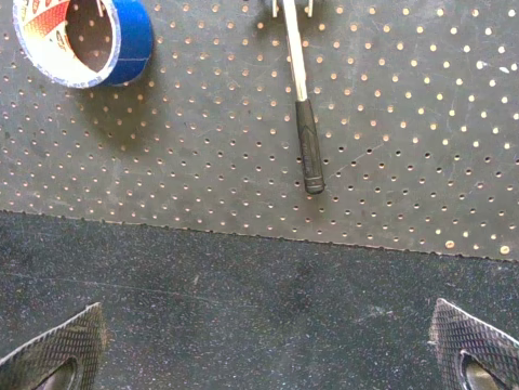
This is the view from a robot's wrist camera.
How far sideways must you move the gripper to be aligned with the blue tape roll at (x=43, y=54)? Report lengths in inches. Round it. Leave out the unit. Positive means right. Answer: -8
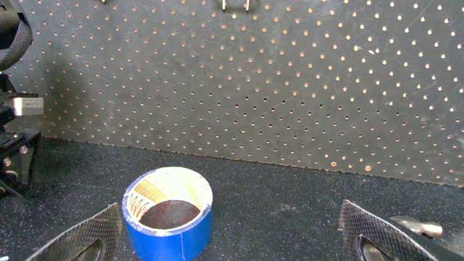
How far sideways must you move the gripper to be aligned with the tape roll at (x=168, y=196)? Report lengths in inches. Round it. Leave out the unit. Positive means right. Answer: -3
